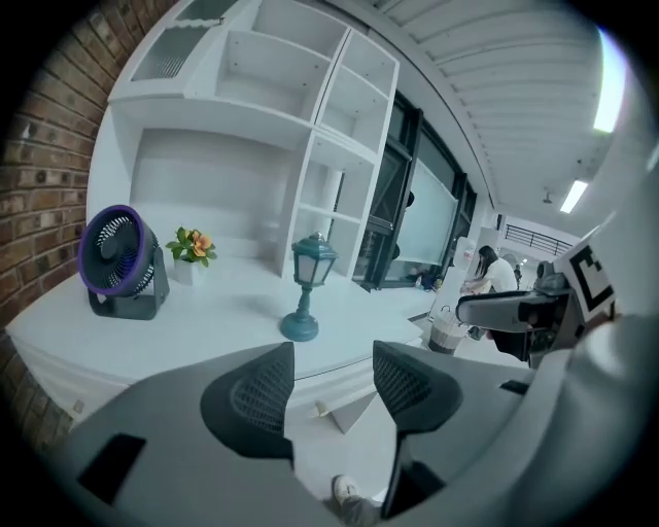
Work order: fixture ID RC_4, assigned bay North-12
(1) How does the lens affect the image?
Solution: Wide fisheye distortion with dark corners
(2) From the camera, how far is the spot at [345, 407] (centimeters)? A rough figure will do.
Solution: 26 cm
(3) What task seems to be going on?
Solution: A robot gripper approaching items on a desk
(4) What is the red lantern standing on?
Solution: The lantern is teal, not red; it stands on a white desk
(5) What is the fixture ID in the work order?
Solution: RC_4
